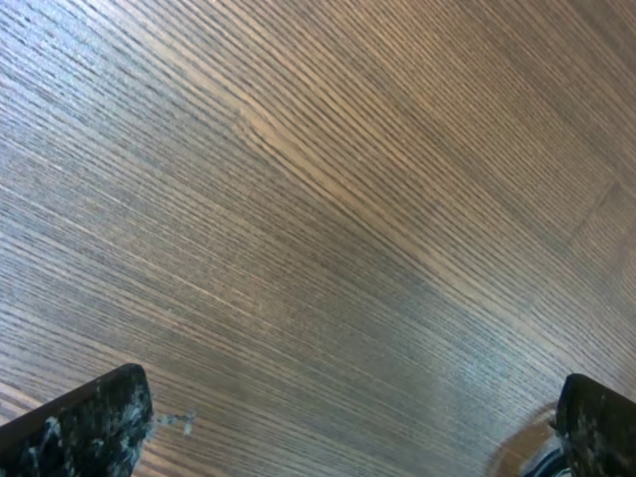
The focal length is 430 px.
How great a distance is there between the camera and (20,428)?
2.68 inches

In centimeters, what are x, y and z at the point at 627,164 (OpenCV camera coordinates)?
(16.0, -3.8, 20.7)

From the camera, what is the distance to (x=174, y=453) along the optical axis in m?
0.182

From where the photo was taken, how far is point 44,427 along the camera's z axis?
2.72 inches

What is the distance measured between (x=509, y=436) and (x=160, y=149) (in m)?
0.219

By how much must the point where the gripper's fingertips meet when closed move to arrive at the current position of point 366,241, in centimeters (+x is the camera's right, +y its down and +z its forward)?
(1.3, -3.3, 8.9)

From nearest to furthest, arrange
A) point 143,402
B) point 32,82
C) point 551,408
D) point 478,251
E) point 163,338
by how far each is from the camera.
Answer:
point 143,402, point 32,82, point 163,338, point 478,251, point 551,408

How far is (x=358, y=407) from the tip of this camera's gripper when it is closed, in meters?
0.111

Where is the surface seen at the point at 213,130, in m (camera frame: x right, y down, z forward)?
(-0.038, -0.040, 0.163)

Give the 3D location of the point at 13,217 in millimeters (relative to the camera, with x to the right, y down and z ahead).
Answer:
(-102, -7, 154)

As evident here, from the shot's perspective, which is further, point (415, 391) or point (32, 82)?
point (415, 391)

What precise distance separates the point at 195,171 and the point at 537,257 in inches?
6.42

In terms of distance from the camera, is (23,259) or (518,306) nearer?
(23,259)

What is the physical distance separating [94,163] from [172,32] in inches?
2.09

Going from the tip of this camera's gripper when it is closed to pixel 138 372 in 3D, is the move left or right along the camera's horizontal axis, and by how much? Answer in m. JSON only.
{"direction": "left", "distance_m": 0.047}

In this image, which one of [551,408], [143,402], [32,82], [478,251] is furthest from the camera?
[551,408]

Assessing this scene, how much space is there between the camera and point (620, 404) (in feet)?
0.233

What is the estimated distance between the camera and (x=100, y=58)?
0.151 meters

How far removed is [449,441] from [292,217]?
14.1cm

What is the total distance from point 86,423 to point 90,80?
118mm

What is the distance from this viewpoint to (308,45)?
16.5cm

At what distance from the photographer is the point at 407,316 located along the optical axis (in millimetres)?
194

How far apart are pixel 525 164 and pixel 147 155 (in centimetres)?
16.2

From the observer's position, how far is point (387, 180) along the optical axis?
0.180 m

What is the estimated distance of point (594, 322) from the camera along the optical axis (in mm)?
220

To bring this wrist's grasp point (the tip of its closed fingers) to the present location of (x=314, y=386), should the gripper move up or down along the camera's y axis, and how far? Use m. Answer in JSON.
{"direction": "down", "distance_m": 0.031}
